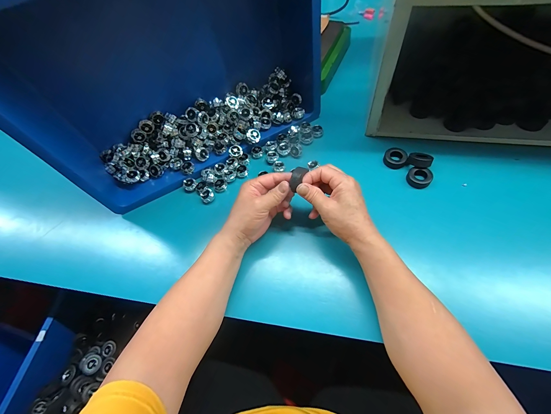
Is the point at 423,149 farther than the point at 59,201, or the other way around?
the point at 59,201

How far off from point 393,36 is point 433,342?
0.380m

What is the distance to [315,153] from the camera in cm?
48.9

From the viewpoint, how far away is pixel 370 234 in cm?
30.8

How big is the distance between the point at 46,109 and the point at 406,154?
0.596m

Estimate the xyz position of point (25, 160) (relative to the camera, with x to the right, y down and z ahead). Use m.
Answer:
(-1.015, -0.190, 1.006)

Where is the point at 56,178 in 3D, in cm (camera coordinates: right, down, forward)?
(-102.4, -13.4, 115.7)

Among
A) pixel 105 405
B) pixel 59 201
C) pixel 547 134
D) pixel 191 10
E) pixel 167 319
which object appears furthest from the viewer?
pixel 59 201

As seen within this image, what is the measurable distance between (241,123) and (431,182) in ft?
1.174

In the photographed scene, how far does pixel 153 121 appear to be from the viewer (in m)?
0.461

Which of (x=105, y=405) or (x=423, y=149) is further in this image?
(x=423, y=149)

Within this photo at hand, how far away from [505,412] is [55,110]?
66.5cm

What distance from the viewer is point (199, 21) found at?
16.59 inches

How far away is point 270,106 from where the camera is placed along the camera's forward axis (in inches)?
20.19

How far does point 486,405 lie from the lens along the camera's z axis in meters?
0.218

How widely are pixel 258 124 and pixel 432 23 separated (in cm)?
49.5

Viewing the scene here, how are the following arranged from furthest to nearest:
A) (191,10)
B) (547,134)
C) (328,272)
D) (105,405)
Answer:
(547,134), (191,10), (328,272), (105,405)

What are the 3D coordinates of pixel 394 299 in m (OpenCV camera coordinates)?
(0.138, 0.107, 0.286)

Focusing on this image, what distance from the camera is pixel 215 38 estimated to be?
1.485 ft

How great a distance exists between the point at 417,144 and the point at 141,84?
20.55 inches

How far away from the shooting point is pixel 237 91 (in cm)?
49.9

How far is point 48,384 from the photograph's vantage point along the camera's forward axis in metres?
0.536

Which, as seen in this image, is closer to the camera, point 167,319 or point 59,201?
point 167,319
